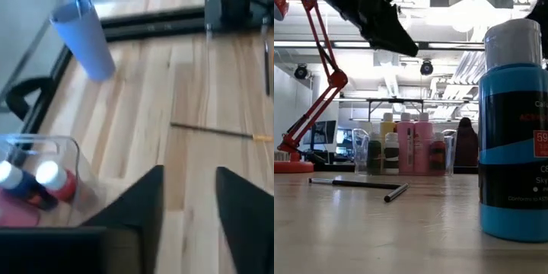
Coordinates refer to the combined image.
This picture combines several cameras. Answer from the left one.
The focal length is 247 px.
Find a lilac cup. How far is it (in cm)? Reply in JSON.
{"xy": [83, 38], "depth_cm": 41.8}
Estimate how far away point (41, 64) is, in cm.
208.4
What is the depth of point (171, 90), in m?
0.45
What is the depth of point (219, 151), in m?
0.36
